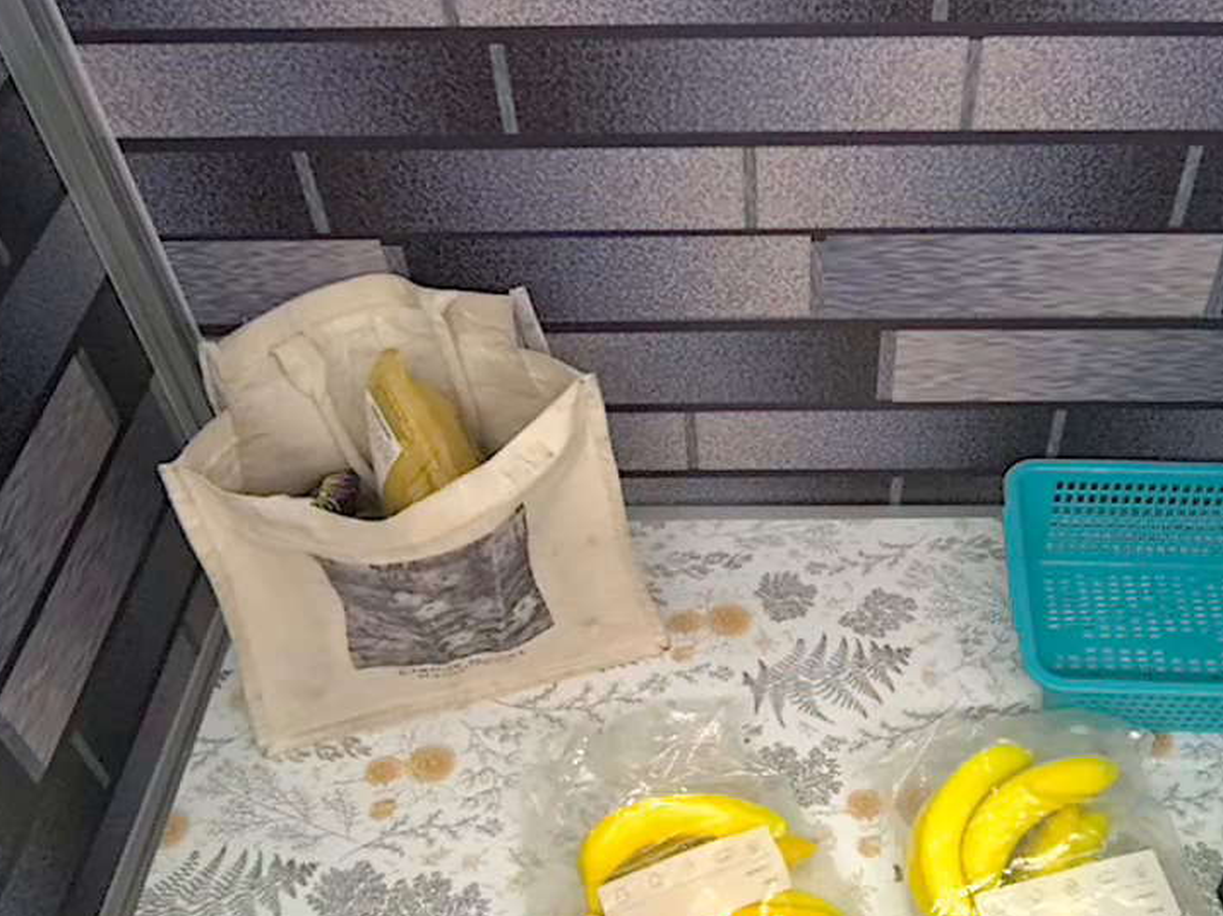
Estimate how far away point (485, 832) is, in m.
1.01
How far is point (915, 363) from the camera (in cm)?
114.5
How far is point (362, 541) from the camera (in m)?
0.85
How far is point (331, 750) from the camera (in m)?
1.06
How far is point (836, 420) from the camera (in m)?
1.19
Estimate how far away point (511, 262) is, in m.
1.06
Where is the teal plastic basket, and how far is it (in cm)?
(1155, 594), 117.3 cm
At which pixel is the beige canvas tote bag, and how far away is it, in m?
(526, 569), 0.984 m
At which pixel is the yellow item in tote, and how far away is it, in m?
(439, 447), 0.952 m
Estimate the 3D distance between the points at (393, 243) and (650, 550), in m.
0.36
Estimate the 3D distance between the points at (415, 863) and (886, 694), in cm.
41.9
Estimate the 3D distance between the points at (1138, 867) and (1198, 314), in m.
0.51
